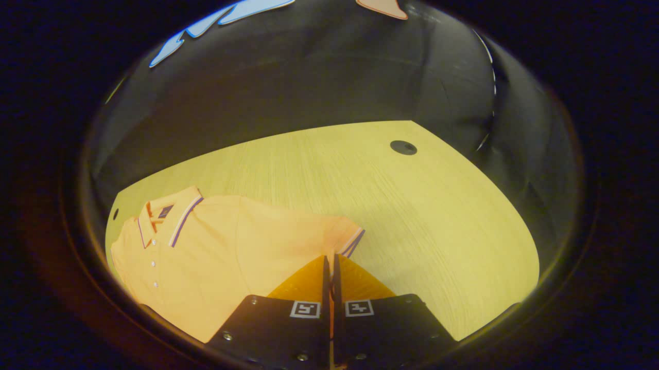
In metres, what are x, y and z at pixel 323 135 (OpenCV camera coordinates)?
(-0.013, -0.122, 0.311)

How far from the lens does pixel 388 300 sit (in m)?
0.063

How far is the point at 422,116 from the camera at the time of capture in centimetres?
36.4

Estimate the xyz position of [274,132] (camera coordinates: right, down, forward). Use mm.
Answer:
(-121, -141, 324)

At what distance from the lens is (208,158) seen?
0.910 feet

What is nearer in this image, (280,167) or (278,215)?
(278,215)

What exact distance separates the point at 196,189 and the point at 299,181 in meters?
0.176

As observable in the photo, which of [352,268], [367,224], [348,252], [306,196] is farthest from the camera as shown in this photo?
[306,196]

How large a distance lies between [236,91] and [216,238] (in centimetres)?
28.8

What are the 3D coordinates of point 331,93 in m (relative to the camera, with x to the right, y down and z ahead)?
(0.003, -0.224, 0.287)

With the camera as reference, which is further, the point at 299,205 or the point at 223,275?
the point at 299,205

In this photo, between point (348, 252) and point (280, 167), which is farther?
point (280, 167)

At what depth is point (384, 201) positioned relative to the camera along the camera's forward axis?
19.3 cm

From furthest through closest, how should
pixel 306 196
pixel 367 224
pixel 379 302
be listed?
pixel 306 196
pixel 367 224
pixel 379 302

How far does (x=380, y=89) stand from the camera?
297 millimetres

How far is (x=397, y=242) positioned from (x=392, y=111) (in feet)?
1.178

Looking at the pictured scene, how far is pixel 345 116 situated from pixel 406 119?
0.599 feet

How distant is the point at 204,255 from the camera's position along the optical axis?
12.7cm

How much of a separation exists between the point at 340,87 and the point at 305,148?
0.171 m

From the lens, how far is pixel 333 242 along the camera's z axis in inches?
6.10

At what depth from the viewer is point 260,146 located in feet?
0.964

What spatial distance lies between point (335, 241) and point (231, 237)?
0.113 metres

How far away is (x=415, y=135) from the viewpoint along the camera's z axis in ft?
1.038
